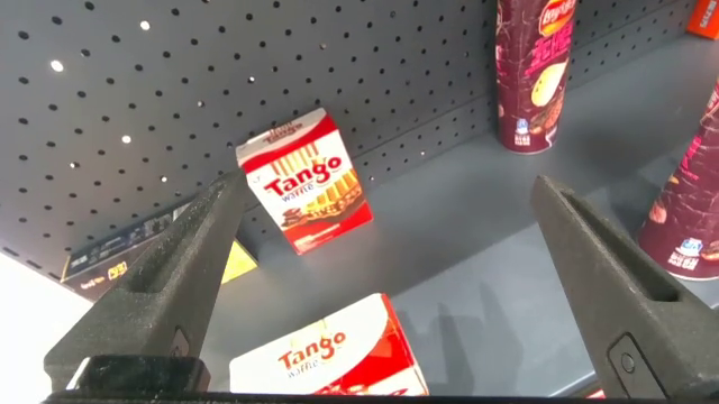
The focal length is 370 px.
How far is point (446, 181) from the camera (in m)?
0.443
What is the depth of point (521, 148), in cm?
42.7
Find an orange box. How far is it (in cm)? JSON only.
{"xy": [698, 20], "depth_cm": 50.1}
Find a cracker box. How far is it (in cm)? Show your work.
Location: (293, 161)
Edges: (262, 203), (349, 161)
Size in the image = sqrt((349 - 262)**2 + (203 - 161)**2) = 97 px
Real size ~ 9.3 cm
Depth = focal length * real size / size in the image = 370 * 9.3 / 97 = 35.5 cm
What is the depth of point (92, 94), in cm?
28.5
